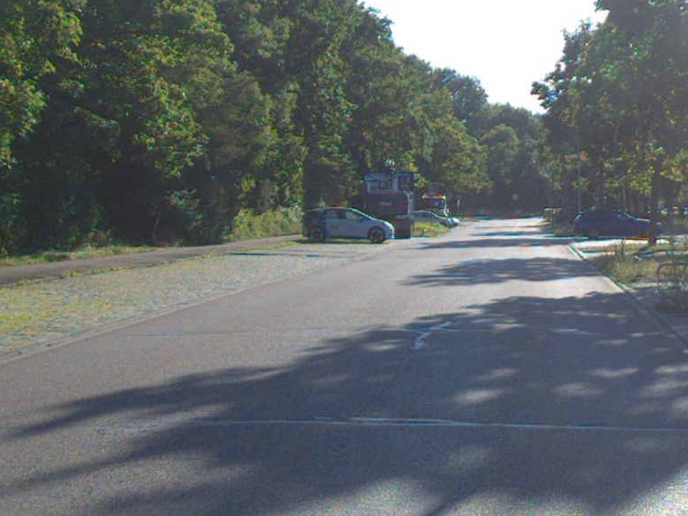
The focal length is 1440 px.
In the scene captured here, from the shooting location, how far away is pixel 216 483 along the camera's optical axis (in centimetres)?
812

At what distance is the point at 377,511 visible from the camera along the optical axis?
7391 mm

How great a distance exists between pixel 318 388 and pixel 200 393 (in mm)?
961

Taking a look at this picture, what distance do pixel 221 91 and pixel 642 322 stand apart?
37.5m

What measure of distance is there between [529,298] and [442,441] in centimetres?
1419

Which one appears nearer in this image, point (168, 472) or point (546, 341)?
point (168, 472)

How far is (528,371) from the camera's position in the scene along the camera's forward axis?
43.9ft

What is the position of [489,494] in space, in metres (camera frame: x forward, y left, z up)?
(7.79, -0.79, -1.22)

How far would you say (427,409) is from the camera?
35.7 ft

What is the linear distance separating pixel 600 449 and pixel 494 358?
5.48 meters

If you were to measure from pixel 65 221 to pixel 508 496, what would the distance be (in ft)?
127

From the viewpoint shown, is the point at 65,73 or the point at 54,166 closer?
the point at 65,73

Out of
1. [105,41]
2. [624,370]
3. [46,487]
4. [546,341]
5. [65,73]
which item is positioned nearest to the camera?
[46,487]

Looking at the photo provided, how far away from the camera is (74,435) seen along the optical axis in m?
10.2

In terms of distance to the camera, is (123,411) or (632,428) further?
(123,411)

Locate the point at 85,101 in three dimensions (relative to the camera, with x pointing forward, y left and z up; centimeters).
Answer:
(4745, 822, 481)

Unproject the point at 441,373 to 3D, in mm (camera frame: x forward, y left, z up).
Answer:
(13341, -902, -1020)

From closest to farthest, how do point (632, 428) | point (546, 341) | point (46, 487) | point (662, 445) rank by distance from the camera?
point (46, 487)
point (662, 445)
point (632, 428)
point (546, 341)

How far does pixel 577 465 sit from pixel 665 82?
22.9 meters

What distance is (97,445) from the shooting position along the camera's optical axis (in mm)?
9684

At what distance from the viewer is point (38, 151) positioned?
40856 millimetres

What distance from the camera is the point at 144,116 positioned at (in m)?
44.4

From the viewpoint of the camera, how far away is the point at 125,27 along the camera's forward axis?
45406 millimetres
